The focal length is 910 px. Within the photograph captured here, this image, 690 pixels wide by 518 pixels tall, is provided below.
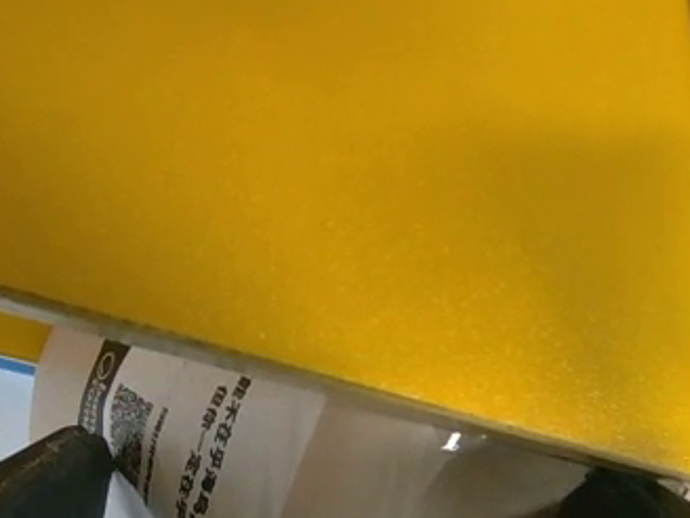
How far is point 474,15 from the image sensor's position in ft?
0.269

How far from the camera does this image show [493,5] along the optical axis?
3.29 inches

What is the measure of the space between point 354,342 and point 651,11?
5.2 centimetres

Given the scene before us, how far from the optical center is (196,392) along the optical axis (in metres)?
0.133

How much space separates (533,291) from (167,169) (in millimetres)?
39

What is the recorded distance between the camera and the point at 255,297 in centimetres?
6.8

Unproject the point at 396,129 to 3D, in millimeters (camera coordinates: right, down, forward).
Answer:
(4, -10, 76)

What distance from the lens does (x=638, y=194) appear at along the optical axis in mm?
97

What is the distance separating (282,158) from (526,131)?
2.8 centimetres

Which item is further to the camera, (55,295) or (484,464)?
(484,464)

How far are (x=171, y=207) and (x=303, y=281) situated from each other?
0.012 metres

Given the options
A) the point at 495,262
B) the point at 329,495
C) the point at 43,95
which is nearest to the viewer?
the point at 43,95

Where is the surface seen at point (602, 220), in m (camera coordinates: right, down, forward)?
(0.026, -0.004, 0.093)

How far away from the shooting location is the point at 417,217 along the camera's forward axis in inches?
3.05

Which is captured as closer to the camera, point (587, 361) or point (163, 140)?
point (163, 140)

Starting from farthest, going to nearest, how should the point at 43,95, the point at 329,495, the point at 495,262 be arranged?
the point at 329,495 > the point at 495,262 > the point at 43,95

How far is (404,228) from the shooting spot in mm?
76

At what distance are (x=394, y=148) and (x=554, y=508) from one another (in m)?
0.074

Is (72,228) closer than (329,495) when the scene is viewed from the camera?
Yes

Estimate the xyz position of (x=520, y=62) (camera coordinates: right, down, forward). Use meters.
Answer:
(0.016, -0.018, 0.086)

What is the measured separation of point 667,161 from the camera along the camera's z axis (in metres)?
0.100

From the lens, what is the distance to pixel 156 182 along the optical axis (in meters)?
0.063
